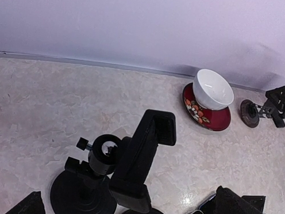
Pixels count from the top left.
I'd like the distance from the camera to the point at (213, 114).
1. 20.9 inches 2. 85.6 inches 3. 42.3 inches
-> 1
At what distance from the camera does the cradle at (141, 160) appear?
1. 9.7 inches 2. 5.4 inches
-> 2
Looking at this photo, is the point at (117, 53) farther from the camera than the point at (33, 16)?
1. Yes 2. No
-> 1
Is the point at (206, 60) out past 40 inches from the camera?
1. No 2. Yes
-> 1
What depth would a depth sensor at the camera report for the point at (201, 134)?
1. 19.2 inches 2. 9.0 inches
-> 1
